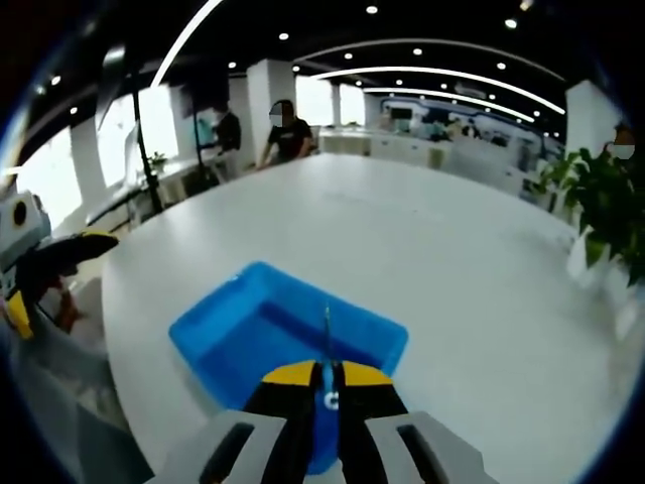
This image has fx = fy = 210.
<question>closest to cam between the spot at pixel (223, 141) and the spot at pixel (240, 90)? Answer in a sentence.</question>
<answer>Comparing the spot at pixel (223, 141) with the spot at pixel (240, 90), the nearer to the camera is the spot at pixel (223, 141).</answer>
<question>Is the spot at pixel (160, 267) more than 7 inches from where the picture was taken? Yes or no?</question>
<answer>yes</answer>
<question>What's the distance to the spot at pixel (219, 274) from the camera position? Answer in a sentence.</question>
<answer>In camera coordinates, the spot at pixel (219, 274) has a depth of 11.5 inches.</answer>
<question>Quick check: how far is the spot at pixel (240, 90) from the spot at pixel (349, 354)? Answer in a sentence.</question>
<answer>Going straight from the spot at pixel (240, 90) to the spot at pixel (349, 354) covers 185.9 inches.</answer>
<question>I need to know which is nearer the camera, the spot at pixel (492, 362) or the spot at pixel (394, 99). Answer in a sentence.</question>
<answer>Comparing the spot at pixel (492, 362) and the spot at pixel (394, 99), the smaller distance from the camera belongs to the spot at pixel (492, 362).</answer>
<question>How far is it from the spot at pixel (219, 274) over to the spot at pixel (492, 362)? Answer in a sentence.</question>
<answer>As the crow flies, the spot at pixel (219, 274) to the spot at pixel (492, 362) is 14.7 inches.</answer>
<question>Depth to the spot at pixel (349, 354), please. Answer in a sentence.</question>
<answer>From the viewpoint of this photo, the spot at pixel (349, 354) is 7.2 inches away.</answer>
<question>In the actual world, the spot at pixel (394, 99) is how far from the spot at pixel (160, 267)? Answer in a sentence.</question>
<answer>The estimated distance from the spot at pixel (160, 267) to the spot at pixel (394, 99) is 240.0 inches.</answer>
